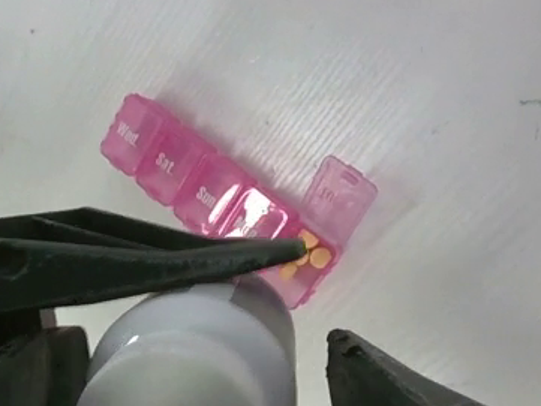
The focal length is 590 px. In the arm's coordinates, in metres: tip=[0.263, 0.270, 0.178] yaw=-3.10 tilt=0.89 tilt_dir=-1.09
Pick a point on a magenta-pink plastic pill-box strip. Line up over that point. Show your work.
Magenta-pink plastic pill-box strip: pixel (173, 162)
Where the gripper would land: (187, 342)
Error right in the picture ≈ -0.083 m
Error up in the picture ≈ 0.057 m
Picture right, in the arm's axes = (cos(yaw), sin(yaw)) = (cos(-3.10), sin(-3.10)) = (-0.999, -0.042)
Picture up, in the arm's axes = (-sin(yaw), cos(yaw)) = (0.042, -0.999)
Move = error right · picture right + error up · picture up = -0.083 · (-0.999, -0.042) + 0.057 · (0.042, -0.999) = (0.085, -0.053) m
Goal = tip + move = (0.263, 0.270) + (0.085, -0.053) = (0.348, 0.217) m
Length of the move = √(0.085² + (-0.053)²) = 0.100 m
Already lined up (within 0.02 m)? 0.100 ≥ 0.02, so no
